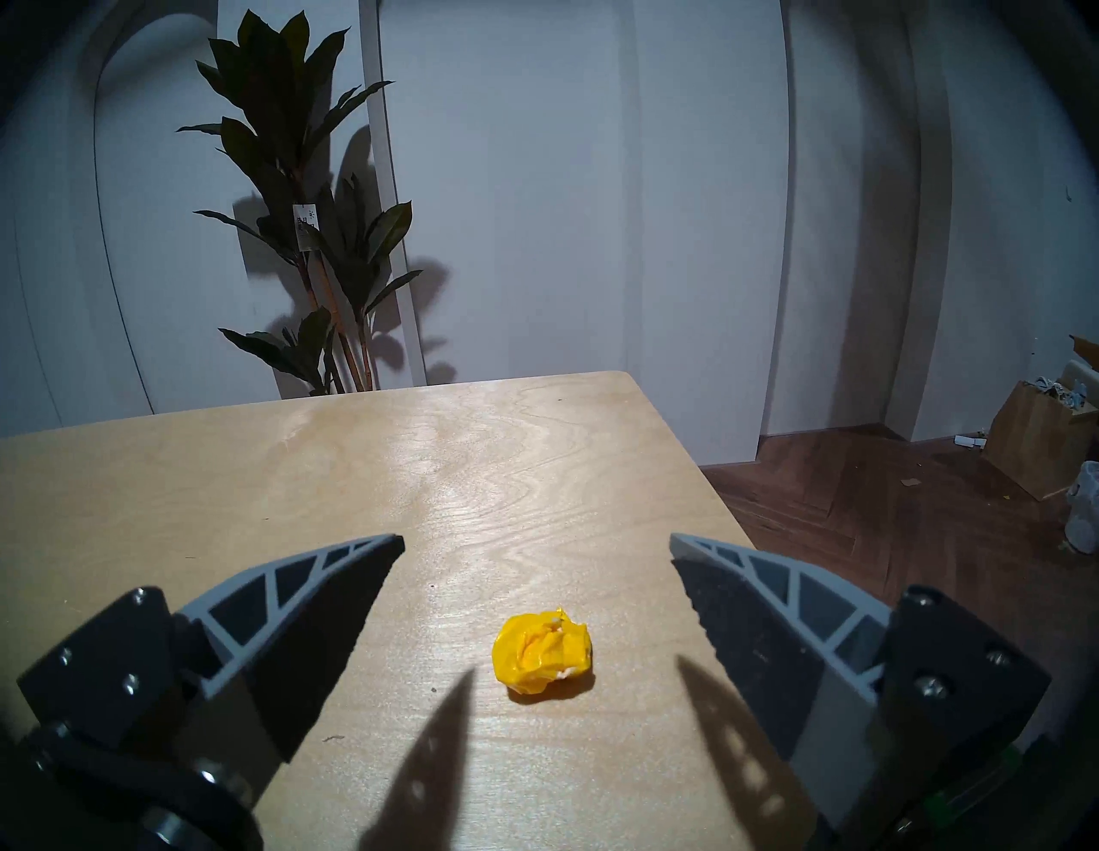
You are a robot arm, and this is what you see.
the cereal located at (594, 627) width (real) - no cereal visible
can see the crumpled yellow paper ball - 1
